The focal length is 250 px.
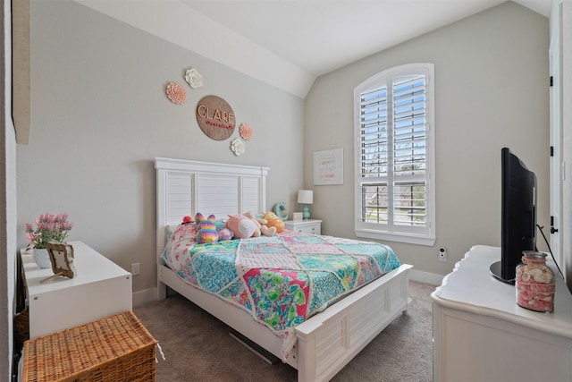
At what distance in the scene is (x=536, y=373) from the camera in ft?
2.62

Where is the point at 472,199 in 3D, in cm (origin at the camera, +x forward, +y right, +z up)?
(273, 202, -10)

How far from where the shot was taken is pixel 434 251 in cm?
299

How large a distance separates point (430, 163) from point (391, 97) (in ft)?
3.30

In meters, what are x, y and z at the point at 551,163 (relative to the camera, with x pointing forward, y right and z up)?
(2.15, 2.27, 0.24)

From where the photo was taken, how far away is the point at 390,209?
3.33 m

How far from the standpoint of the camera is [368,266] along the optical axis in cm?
189

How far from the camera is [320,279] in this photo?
148 centimetres

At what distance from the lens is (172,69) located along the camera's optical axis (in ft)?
9.05

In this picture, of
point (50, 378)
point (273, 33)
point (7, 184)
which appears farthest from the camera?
point (273, 33)

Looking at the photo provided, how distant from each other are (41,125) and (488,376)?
10.2ft

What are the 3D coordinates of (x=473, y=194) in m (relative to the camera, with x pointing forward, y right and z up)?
(2.73, 2.03, -0.04)

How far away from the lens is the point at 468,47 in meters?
2.76

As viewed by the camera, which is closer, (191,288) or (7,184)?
(7,184)

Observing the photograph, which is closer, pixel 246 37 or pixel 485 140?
pixel 485 140

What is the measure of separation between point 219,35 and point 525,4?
10.2 ft

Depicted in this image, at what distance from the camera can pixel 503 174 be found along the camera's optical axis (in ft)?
3.35

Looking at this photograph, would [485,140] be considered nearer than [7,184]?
No

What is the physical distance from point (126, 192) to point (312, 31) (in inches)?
108

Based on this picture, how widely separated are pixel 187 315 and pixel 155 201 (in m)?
1.17

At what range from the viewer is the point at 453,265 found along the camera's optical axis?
2.85 meters

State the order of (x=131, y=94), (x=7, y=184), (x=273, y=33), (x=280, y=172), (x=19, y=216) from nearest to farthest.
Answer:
(x=7, y=184)
(x=19, y=216)
(x=131, y=94)
(x=273, y=33)
(x=280, y=172)

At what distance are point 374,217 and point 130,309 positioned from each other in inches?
118
